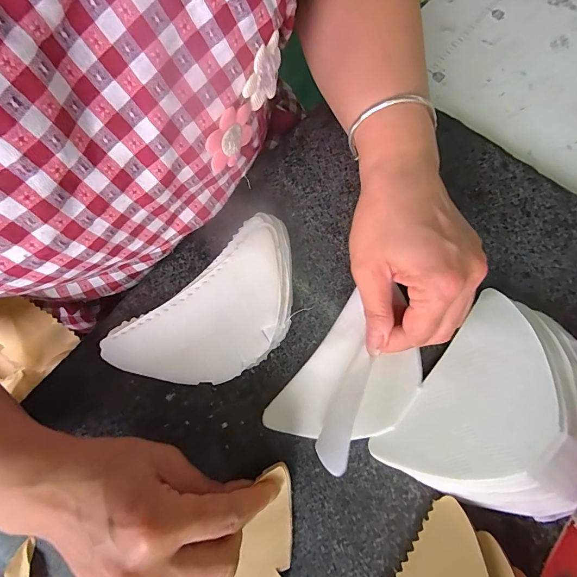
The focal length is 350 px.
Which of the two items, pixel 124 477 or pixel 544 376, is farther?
pixel 544 376

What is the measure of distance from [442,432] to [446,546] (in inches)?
2.69

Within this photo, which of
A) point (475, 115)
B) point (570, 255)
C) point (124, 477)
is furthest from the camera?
point (475, 115)

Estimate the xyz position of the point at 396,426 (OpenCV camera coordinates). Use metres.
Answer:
(0.076, 0.097, 0.247)

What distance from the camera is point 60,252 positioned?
19.1 centimetres

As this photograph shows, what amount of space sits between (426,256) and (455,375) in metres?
0.102

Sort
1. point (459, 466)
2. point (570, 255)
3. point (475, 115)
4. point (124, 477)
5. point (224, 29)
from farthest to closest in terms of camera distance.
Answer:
point (475, 115)
point (570, 255)
point (459, 466)
point (124, 477)
point (224, 29)

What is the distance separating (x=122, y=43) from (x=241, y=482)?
0.257 metres

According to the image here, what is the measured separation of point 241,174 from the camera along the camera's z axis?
0.866 feet

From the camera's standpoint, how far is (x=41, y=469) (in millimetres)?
196

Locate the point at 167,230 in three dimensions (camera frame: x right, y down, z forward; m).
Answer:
(-0.085, -0.041, 0.248)

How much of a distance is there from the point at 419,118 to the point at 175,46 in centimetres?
15.0

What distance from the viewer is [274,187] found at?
0.308 m

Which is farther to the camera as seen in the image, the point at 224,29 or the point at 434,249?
the point at 434,249

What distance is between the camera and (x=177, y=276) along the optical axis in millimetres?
293

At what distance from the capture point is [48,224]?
0.577ft

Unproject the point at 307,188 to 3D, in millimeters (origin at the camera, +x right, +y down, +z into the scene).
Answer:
(17, -87, 307)

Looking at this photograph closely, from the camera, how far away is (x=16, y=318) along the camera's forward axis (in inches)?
12.68

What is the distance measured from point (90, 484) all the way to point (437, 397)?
0.724 feet

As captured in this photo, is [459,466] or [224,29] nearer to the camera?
[224,29]

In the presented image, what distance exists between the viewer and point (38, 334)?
34.8cm

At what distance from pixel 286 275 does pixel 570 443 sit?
0.700 ft

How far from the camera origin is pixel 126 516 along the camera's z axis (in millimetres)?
178
